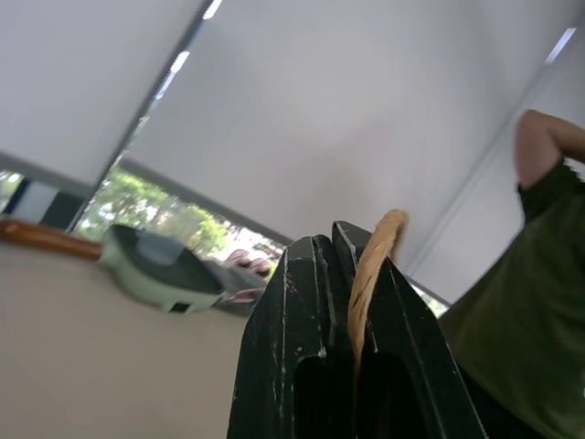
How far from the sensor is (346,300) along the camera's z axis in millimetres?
65

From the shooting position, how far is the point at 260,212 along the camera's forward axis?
923 mm

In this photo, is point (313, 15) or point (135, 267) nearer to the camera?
point (135, 267)

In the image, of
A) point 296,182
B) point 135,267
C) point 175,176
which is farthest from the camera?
point 296,182

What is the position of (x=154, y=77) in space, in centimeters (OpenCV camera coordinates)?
(-25.1, -25.6, 64.6)

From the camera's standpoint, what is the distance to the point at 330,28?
2.679 feet

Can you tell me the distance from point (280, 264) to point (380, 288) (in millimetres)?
21

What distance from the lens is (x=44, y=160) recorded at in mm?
593

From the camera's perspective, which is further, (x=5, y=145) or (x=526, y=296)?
(x=526, y=296)

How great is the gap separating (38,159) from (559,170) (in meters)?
1.090

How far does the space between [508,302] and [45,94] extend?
104.9 cm

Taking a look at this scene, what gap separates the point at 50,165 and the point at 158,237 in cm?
24.5

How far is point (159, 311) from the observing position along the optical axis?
0.486 m

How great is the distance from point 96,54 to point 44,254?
1.097 feet

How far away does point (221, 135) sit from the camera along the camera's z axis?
77.5 cm

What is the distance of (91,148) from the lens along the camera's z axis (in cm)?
63.2

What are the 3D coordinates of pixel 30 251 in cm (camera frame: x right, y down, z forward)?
(-31.9, 3.9, 43.0)

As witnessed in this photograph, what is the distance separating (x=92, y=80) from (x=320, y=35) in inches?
19.16

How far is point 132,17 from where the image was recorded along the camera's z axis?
0.581m

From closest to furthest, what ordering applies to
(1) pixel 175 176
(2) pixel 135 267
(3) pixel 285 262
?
1. (3) pixel 285 262
2. (2) pixel 135 267
3. (1) pixel 175 176

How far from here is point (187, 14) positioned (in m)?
0.635

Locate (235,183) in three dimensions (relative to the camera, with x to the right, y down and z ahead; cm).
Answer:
(-13.8, -8.4, 84.6)
